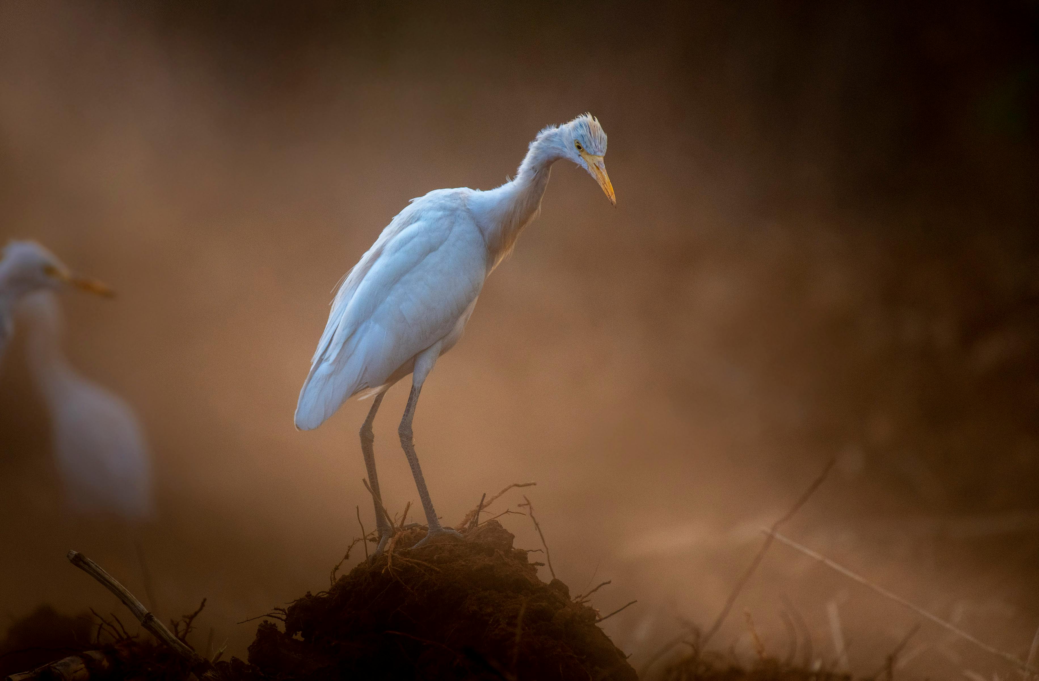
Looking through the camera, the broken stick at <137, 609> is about 0.74 m away.
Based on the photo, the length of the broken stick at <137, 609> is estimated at 0.18 m.
